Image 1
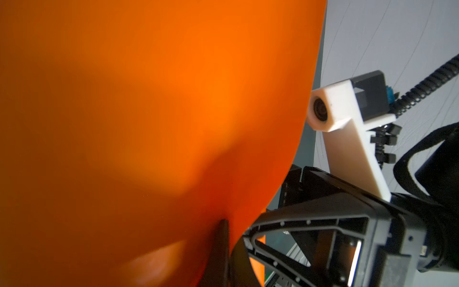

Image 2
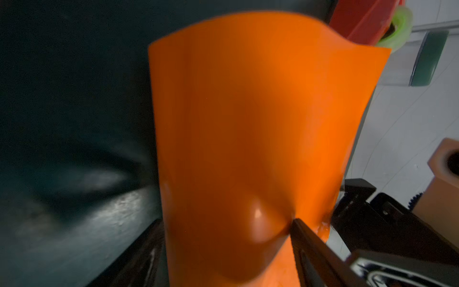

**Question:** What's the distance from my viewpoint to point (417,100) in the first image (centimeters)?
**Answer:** 11.0 cm

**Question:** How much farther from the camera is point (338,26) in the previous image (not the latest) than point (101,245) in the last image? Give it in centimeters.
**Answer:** 34.7 cm

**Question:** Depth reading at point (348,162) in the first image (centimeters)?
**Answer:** 12.2 cm

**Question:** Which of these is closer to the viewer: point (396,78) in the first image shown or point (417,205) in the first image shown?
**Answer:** point (417,205) in the first image shown

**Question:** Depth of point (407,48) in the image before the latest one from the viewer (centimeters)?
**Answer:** 38.1 cm

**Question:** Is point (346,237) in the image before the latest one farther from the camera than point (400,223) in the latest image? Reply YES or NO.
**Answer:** NO

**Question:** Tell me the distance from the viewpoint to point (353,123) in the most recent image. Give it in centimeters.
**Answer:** 9.9 cm

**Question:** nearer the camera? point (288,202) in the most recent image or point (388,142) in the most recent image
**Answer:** point (288,202) in the most recent image

